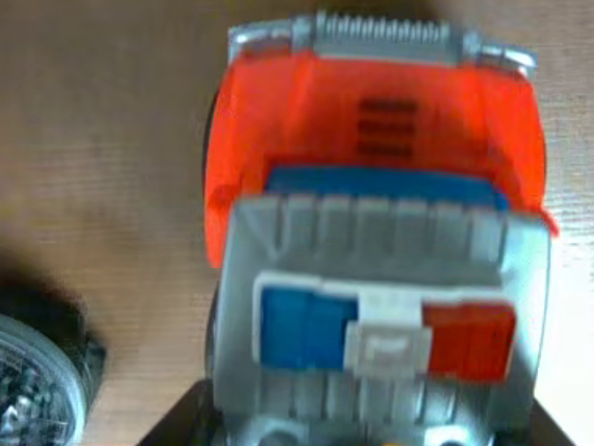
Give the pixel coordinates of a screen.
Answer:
Not visible.
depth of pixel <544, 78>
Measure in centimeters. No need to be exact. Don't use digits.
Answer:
Twelve centimetres.
